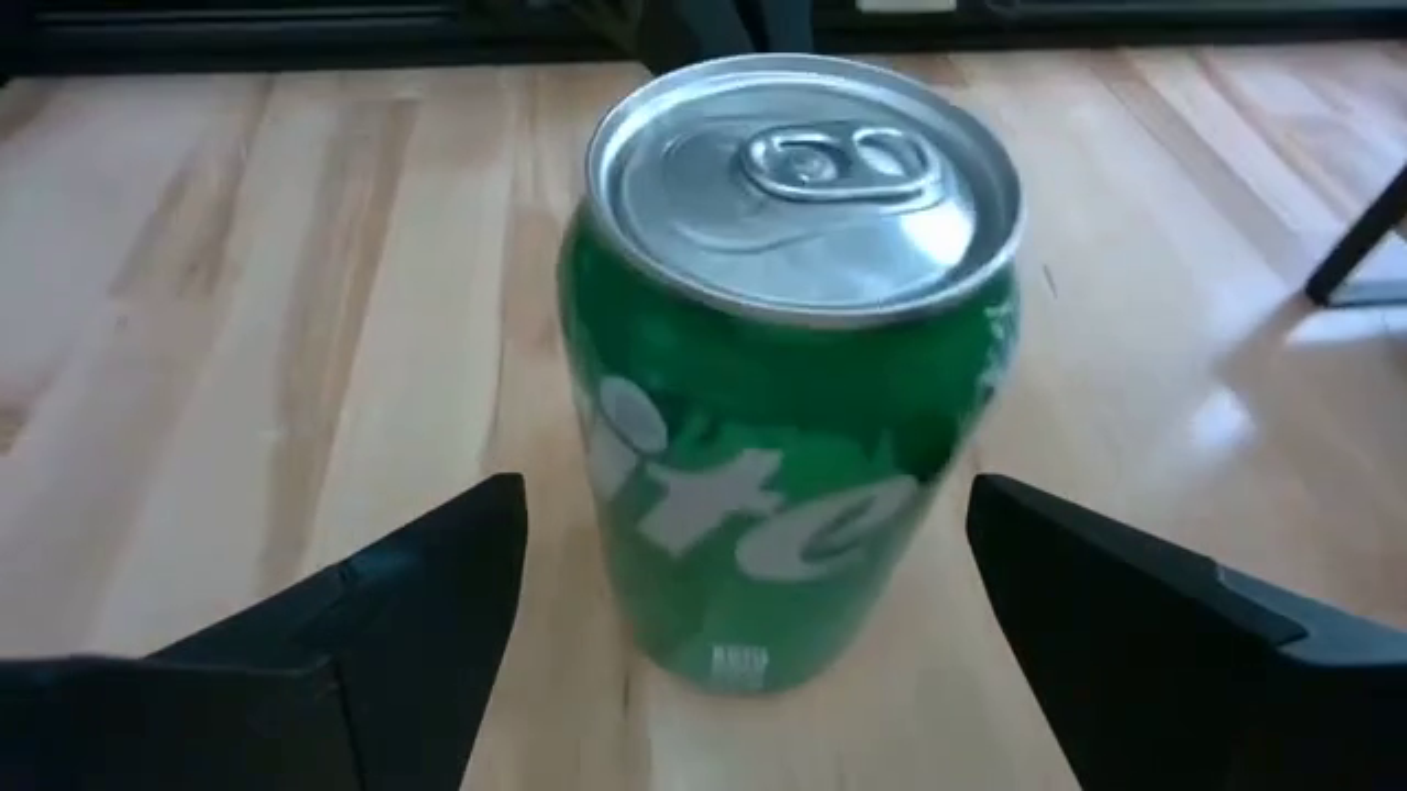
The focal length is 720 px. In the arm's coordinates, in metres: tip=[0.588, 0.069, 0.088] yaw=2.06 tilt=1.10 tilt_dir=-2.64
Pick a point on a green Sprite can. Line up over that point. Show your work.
Green Sprite can: at (788, 277)
Going straight down, the gripper lands at: (767, 512)
Error right in the picture ≈ 0.000 m
Error up in the picture ≈ 0.007 m
Picture right, in the arm's axes = (cos(yaw), sin(yaw)) = (cos(2.06), sin(2.06)) = (-0.470, 0.883)
Picture up, in the arm's axes = (-sin(yaw), cos(yaw)) = (-0.883, -0.470)
Move = error right · picture right + error up · picture up = 0.000 · (-0.470, 0.883) + 0.007 · (-0.883, -0.470) = (-0.006, -0.003) m
Target = tip + move = (0.588, 0.069) + (-0.006, -0.003) = (0.582, 0.066) m
Length of the move = √((-0.006)² + (-0.003)²) = 0.007 m
Lined up before the move (within 0.02 m)? 0.007 < 0.02, so yes
